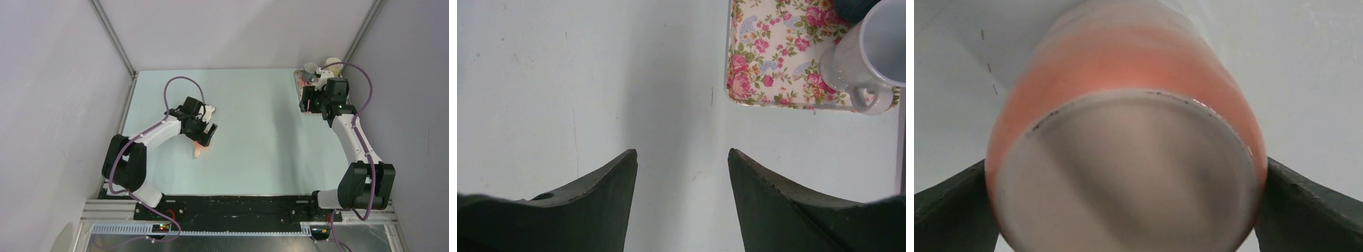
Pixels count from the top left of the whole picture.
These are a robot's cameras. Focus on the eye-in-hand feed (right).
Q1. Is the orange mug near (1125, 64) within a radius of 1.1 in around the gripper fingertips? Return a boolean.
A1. False

